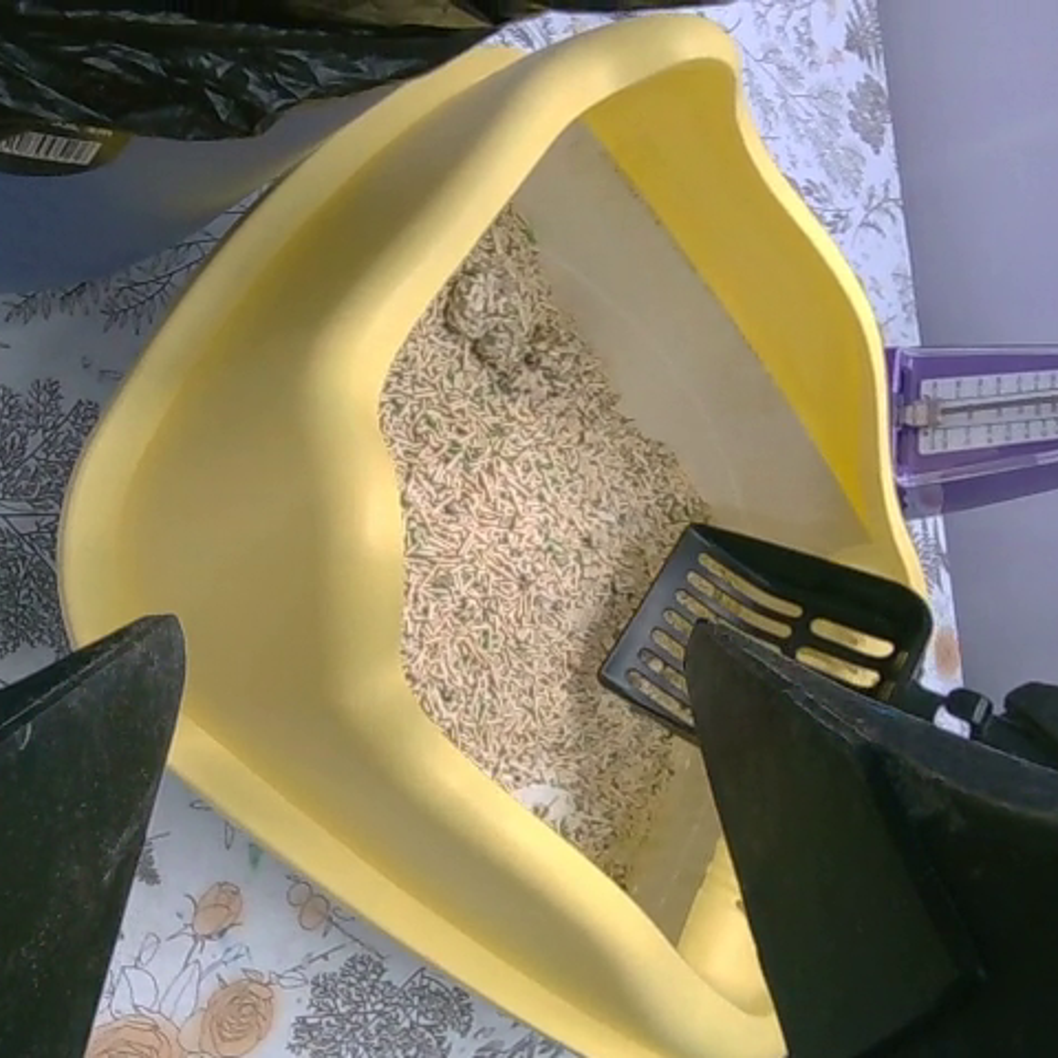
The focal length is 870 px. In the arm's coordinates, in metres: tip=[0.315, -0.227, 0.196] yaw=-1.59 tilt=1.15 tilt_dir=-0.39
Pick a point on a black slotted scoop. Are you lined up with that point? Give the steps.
Black slotted scoop: pixel (845, 622)
Spot straight below the gripper: (334, 643)
Gap right in the image ≈ 0.271 m
Gap up in the image ≈ 0.012 m
Image right, in the arm's axes = (cos(yaw), sin(yaw)) = (cos(-1.59), sin(-1.59)) = (-0.019, -1.000)
Image up, in the arm's axes = (-sin(yaw), cos(yaw)) = (1.000, -0.019)
Move = gap right × image right + gap up × image up = 0.271 × (-0.019, -1.000) + 0.012 × (1.000, -0.019) = (0.007, -0.271) m
New position = tip + move = (0.315, -0.227) + (0.007, -0.271) = (0.322, -0.498) m
Length of the move = √(0.007² + (-0.271)²) = 0.271 m
Lined up (within 0.02 m)? 0.271 ≥ 0.02, so no
